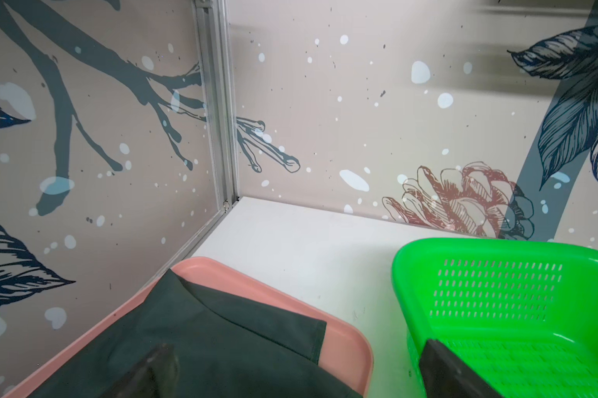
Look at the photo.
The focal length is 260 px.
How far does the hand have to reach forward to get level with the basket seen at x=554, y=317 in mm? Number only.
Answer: 143
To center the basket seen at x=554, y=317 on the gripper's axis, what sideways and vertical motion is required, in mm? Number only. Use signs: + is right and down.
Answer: 286, 148
